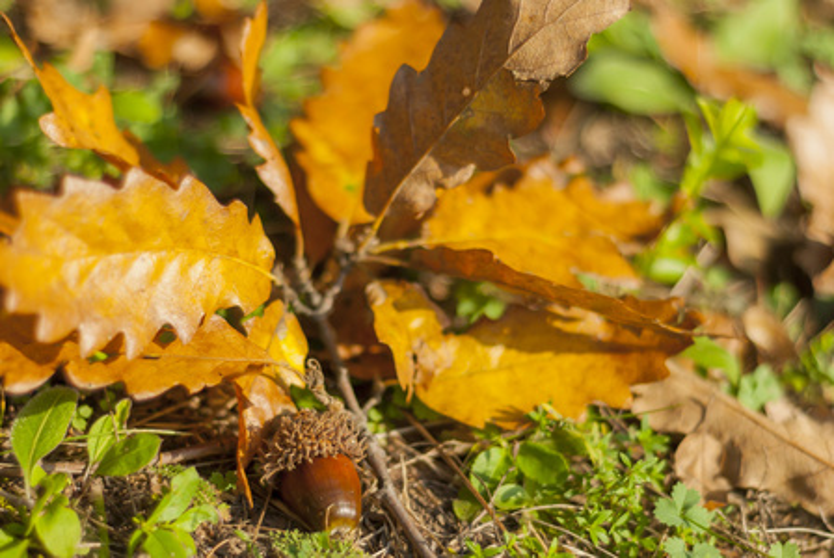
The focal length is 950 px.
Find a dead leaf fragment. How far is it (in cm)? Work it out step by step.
Pixel: (511, 359)
Edge pixels: (376, 333), (663, 374)
Apparent size = √((663 − 376)² + (374 − 333)²) = 290 px
Real size ≈ 8.1 cm
Depth = focal length × real size / apparent size = 950 × 8.1 / 290 = 26.5 cm
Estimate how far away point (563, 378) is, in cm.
26.5
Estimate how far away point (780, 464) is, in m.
0.273
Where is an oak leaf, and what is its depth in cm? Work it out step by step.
Pixel: (542, 242)
Edge pixels: (371, 250), (695, 320)
Apparent size = √((695 − 371)² + (320 − 250)²) = 331 px
Real size ≈ 10.1 cm
Depth = focal length × real size / apparent size = 950 × 10.1 / 331 = 29.0 cm
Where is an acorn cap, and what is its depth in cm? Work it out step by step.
Pixel: (309, 439)
Edge pixels: (263, 454), (356, 428)
Apparent size = √((356 − 263)² + (454 − 428)²) = 97 px
Real size ≈ 2.4 cm
Depth = focal length × real size / apparent size = 950 × 2.4 / 97 = 23.5 cm
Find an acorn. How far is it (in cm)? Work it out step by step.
Pixel: (317, 467)
Edge pixels: (298, 411), (337, 531)
Apparent size = √((337 − 298)² + (531 − 411)²) = 126 px
Real size ≈ 3.1 cm
Depth = focal length × real size / apparent size = 950 × 3.1 / 126 = 23.4 cm
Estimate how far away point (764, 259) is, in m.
0.350
